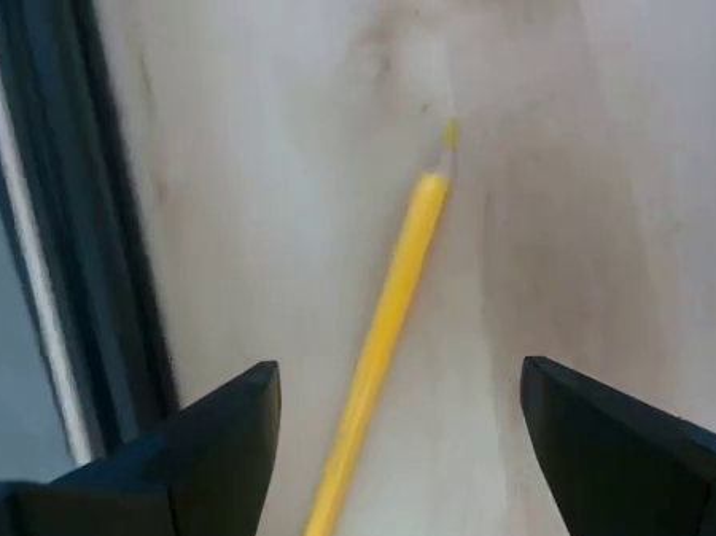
The axial distance from the jaws to the yellow pencil is 3.2 cm.
The horizontal and vertical correction to target the yellow pencil is 1.1 cm right and 3.8 cm up.
